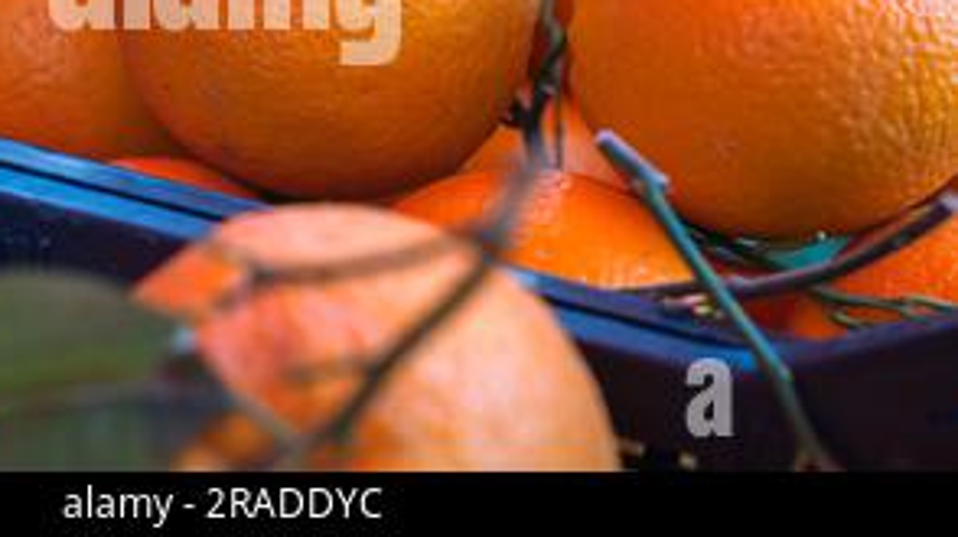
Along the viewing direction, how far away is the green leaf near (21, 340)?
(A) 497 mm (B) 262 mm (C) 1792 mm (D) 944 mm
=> A
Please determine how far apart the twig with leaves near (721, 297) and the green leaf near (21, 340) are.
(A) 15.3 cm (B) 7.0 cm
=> A
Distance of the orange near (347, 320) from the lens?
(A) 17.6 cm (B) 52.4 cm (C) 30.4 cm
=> B
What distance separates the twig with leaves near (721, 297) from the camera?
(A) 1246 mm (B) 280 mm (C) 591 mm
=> C
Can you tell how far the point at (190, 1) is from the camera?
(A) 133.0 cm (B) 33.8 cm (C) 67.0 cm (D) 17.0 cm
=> C
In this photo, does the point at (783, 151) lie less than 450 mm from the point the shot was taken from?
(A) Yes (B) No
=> B
